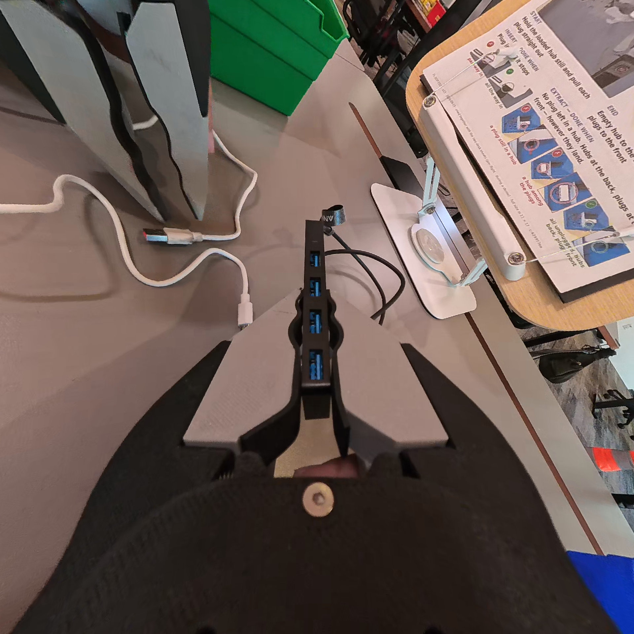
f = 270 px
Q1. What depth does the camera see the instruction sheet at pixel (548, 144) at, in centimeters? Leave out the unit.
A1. 24.9

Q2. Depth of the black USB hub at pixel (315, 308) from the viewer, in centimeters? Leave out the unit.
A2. 11.5

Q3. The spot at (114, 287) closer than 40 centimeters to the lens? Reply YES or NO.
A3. YES.

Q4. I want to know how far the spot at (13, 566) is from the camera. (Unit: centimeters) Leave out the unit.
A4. 10.0

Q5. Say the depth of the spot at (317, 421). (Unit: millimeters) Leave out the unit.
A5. 197

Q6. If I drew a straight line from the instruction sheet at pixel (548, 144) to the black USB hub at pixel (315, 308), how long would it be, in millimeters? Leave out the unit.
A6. 301

